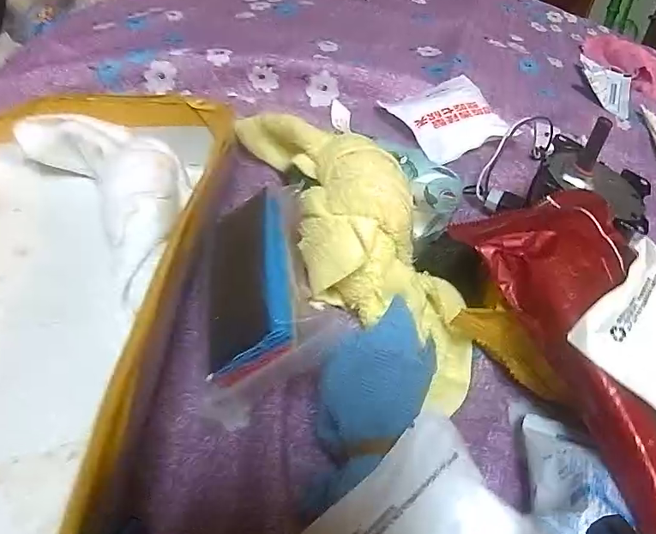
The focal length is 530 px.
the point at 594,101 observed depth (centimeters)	45
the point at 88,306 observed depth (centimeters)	21
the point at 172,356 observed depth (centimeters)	20
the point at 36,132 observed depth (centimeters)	26
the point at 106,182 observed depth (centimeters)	22
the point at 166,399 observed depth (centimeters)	19
